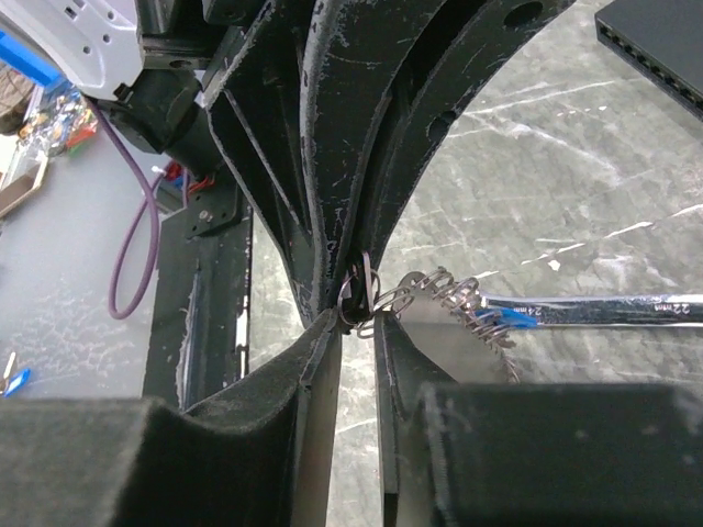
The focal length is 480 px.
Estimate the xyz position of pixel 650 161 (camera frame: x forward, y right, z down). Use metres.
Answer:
(0.301, 0.198, -0.067)

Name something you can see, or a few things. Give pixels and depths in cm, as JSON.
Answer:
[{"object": "wrench", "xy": [628, 311], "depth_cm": 26.8}]

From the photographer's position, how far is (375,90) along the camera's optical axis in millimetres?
97

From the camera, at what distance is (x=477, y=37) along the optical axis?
0.304ft

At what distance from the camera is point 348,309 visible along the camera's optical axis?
144mm

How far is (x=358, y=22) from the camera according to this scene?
0.265ft

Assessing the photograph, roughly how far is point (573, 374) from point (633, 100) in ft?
0.661

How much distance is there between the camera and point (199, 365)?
0.431 m

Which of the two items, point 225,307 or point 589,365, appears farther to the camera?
point 225,307

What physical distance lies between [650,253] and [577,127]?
0.369ft

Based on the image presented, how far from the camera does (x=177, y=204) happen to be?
557 mm

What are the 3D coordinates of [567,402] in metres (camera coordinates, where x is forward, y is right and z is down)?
(0.033, 0.015, 0.010)

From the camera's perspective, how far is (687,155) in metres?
0.291

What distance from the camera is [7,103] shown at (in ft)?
4.707

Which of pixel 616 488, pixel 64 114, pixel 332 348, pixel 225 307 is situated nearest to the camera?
pixel 616 488

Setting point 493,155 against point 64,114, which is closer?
point 493,155

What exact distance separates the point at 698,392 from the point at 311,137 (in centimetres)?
25.2

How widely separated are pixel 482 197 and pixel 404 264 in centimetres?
7.8
